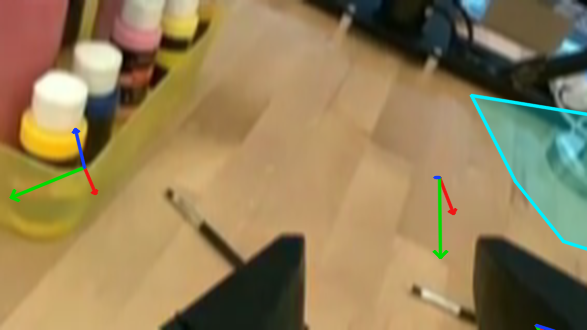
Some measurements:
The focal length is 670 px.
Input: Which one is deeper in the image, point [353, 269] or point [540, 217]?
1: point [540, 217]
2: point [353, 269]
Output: 1
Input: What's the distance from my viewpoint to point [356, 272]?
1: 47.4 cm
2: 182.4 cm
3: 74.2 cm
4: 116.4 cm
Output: 1
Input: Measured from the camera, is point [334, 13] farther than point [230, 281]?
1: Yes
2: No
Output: 1
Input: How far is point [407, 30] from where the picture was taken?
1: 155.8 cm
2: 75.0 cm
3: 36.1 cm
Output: 2
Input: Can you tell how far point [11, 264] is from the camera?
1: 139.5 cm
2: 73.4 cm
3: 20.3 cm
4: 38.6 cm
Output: 4
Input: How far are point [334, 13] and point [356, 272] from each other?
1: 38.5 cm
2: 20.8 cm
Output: 1
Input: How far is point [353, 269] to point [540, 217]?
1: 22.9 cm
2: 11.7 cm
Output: 1
